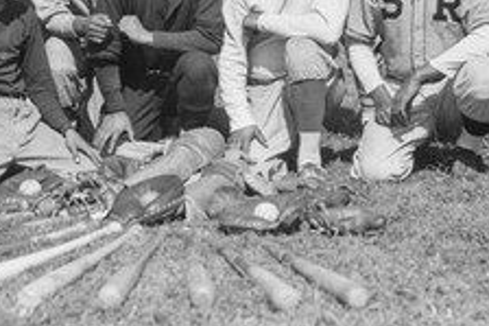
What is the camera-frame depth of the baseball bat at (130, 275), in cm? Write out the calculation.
Edge pixels: (165, 232), (99, 308)
Real size across the line of sight: about 34.7 cm
Size in the image = sqrt((165 - 99)^2 + (308 - 232)^2) = 101 px
Focal length: about 1200 px
Depth = focal length * real size / size in the image = 1200 * 34.7 / 101 = 412.3 cm
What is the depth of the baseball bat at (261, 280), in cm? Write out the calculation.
Edge pixels: (218, 248), (296, 307)
Real size across the line of sight: about 33.5 cm
Size in the image = sqrt((296 - 218)^2 + (307 - 248)^2) = 98 px
Depth = focal length * real size / size in the image = 1200 * 33.5 / 98 = 410.2 cm
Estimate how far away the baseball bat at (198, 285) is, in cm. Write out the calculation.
Edge pixels: (194, 261), (205, 308)
Real size across the line of sight: about 16.6 cm
Size in the image = sqrt((205 - 194)^2 + (308 - 261)^2) = 48 px
Depth = focal length * real size / size in the image = 1200 * 16.6 / 48 = 415.0 cm
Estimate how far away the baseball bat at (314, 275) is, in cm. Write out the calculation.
Edge pixels: (272, 250), (367, 303)
Real size across the line of sight: about 37.5 cm
Size in the image = sqrt((367 - 272)^2 + (303 - 250)^2) = 109 px
Depth = focal length * real size / size in the image = 1200 * 37.5 / 109 = 412.8 cm
